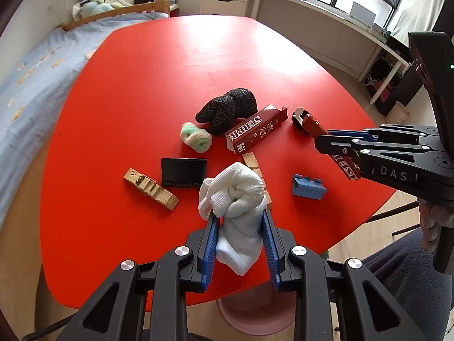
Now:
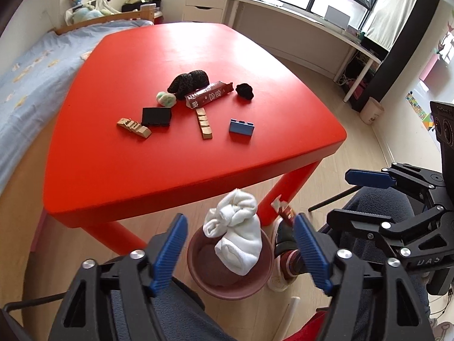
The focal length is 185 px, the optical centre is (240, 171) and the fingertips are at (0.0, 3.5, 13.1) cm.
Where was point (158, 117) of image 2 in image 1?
[188, 174]
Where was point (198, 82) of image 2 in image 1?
[242, 109]
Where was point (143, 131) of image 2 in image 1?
[166, 199]
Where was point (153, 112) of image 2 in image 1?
[179, 164]
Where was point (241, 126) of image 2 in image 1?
[309, 190]
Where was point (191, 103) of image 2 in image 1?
[236, 146]
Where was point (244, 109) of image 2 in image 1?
[305, 150]
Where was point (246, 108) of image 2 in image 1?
[308, 149]
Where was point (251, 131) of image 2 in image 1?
[321, 195]
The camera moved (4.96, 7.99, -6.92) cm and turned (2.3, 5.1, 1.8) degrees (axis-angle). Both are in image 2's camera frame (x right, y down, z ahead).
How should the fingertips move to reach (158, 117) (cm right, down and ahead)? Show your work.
In image 1: (188, 174)
Lens distortion: too large to triangulate
Depth by eye: about 21.5 cm
Right of the camera: about -10.6 cm
Down from the camera: about -7.0 cm
Offset = (right, down, depth) - fingertips = (-10.6, -7.0, 21.5) - (0.0, 3.5, 13.1) = (-10.6, -10.5, 8.4) cm
Between the fingers? no
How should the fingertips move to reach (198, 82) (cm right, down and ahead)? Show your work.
In image 1: (242, 109)
Lens distortion: too large to triangulate
Depth by eye: about 25.7 cm
Right of the camera: about -6.6 cm
Down from the camera: about -13.7 cm
Offset = (right, down, depth) - fingertips = (-6.6, -13.7, 25.7) - (0.0, 3.5, 13.1) = (-6.6, -17.2, 12.6) cm
Between the fingers? no
